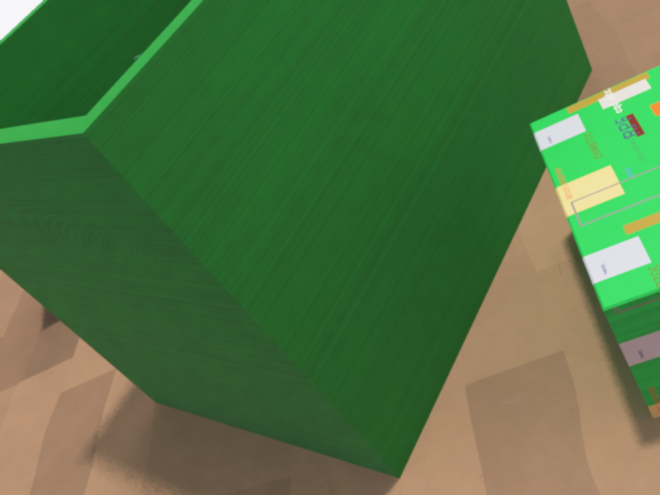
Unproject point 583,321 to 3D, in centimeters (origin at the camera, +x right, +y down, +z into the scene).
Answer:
(12.3, 3.6, 36.1)

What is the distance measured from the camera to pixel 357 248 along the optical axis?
0.325 m

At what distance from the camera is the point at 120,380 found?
1.728ft

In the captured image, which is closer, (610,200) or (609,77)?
(610,200)

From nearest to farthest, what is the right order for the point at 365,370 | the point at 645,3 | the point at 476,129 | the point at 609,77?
the point at 365,370
the point at 476,129
the point at 609,77
the point at 645,3

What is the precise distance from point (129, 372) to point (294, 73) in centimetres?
24.3

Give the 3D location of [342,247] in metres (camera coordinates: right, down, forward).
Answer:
(0.005, 0.000, 0.317)

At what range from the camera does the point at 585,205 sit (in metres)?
0.306

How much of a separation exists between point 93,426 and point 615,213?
371 mm

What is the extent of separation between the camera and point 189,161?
0.844 ft

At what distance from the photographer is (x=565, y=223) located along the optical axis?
41.1cm

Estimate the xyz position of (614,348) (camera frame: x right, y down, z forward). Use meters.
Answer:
(0.130, 0.046, 0.342)

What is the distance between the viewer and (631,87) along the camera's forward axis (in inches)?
13.44

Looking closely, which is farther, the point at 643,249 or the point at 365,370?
the point at 365,370

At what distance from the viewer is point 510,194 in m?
0.420

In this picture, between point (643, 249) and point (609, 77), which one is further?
point (609, 77)

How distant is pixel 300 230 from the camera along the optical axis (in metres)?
0.298

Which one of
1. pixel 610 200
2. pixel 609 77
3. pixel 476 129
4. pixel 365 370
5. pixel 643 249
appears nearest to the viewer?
pixel 643 249

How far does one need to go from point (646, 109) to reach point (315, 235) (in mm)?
156

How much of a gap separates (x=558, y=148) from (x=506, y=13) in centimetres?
10.9

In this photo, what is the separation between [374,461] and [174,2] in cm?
31.0

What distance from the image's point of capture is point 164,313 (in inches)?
12.96

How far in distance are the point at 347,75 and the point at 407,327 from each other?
0.395 ft
